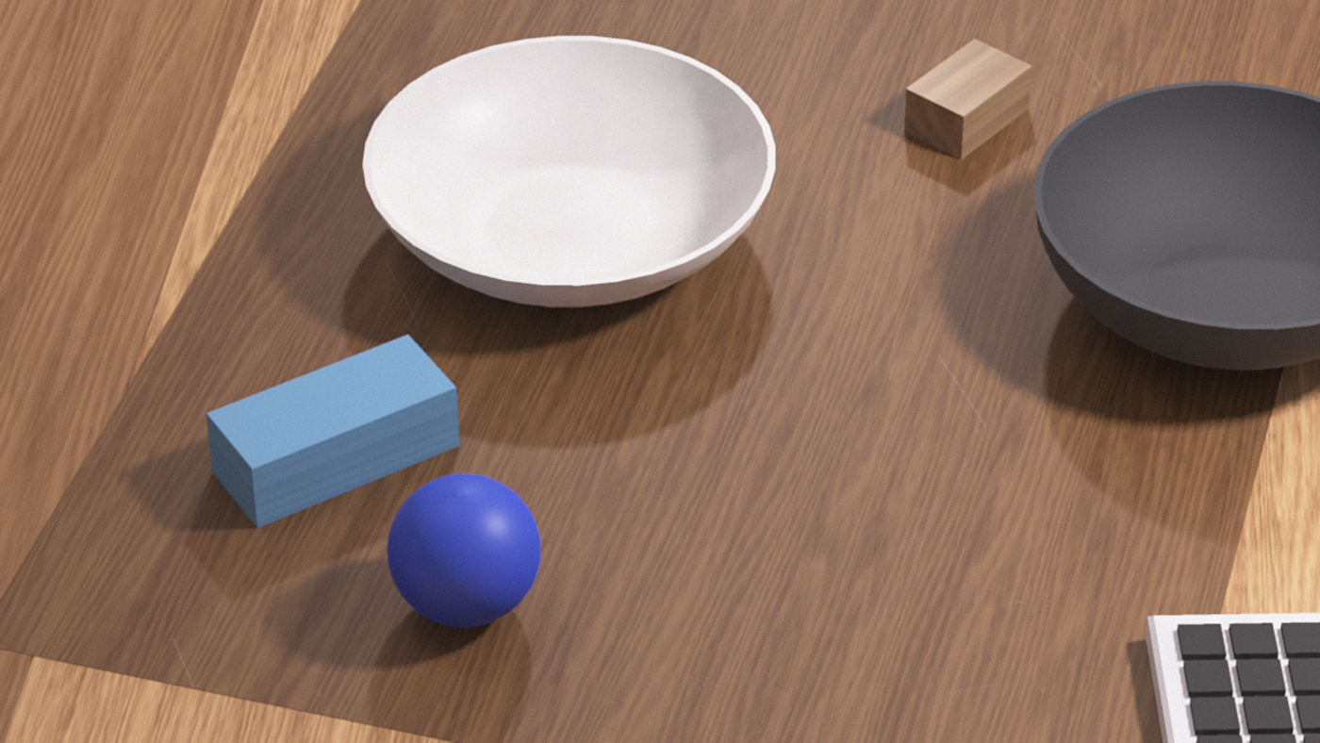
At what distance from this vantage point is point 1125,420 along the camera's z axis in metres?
1.53

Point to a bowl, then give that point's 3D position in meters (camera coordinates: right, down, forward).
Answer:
[569, 169], at (-0.038, -0.086, 1.649)

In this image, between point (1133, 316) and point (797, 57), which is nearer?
point (1133, 316)

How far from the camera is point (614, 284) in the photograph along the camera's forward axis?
1534 millimetres

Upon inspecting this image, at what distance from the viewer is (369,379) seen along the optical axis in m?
1.50

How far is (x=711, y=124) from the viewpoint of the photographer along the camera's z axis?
163.9 cm

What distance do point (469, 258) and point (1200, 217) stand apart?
0.31m

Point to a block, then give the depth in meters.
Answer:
(333, 430), 1.480 meters

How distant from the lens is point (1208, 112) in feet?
5.31

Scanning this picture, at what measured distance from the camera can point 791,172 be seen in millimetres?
1653

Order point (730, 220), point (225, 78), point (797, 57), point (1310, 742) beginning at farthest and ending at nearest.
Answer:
point (225, 78), point (797, 57), point (730, 220), point (1310, 742)

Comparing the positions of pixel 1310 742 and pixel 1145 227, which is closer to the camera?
pixel 1310 742

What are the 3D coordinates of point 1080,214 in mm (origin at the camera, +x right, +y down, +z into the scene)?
(174, -65, 1595)

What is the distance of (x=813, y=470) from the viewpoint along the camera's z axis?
1507 millimetres

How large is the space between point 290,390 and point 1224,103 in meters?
0.41

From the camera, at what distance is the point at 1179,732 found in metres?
1.38

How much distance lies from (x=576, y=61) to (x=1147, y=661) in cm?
39.9

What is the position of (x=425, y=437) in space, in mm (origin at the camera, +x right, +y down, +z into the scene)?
(-91, 26, 1506)

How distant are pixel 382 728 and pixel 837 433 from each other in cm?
23.5
